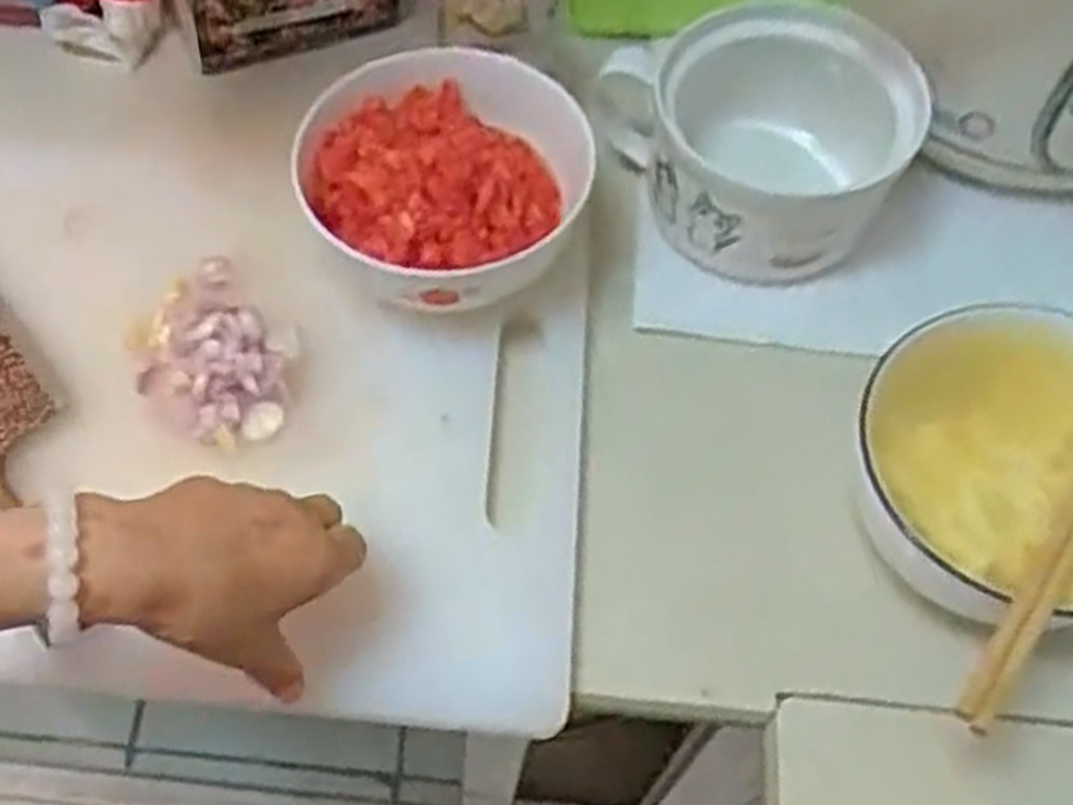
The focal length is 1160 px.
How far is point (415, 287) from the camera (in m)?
0.582
